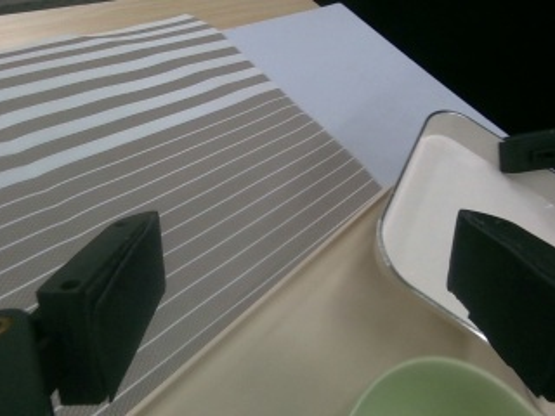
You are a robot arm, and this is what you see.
What's the z-distance of the striped mat at <78, 156> from the camera? 0.246 m, roughly.
Compare the depth of the spot at pixel <328, 222> and the spot at pixel <71, 378>; which is closer to the camera? Going with the spot at pixel <71, 378>.
checking depth order, the spot at pixel <21, 162> or the spot at pixel <23, 264> nearer the camera? The spot at pixel <23, 264> is nearer.
What is the direct line distance between the striped mat at <78, 156> and the spot at pixel <23, 264>? My estimate is 0.081 m.
From this vantage point, how far off is the spot at pixel <385, 295>? It's 0.263 m away.
Let me check the distance from the spot at pixel <264, 146> to the spot at pixel <71, 378>. Around 0.260 m, point to point.
Can you tell me which is farther away, the spot at pixel <463, 273> or the spot at pixel <264, 146>? The spot at pixel <264, 146> lies farther out.
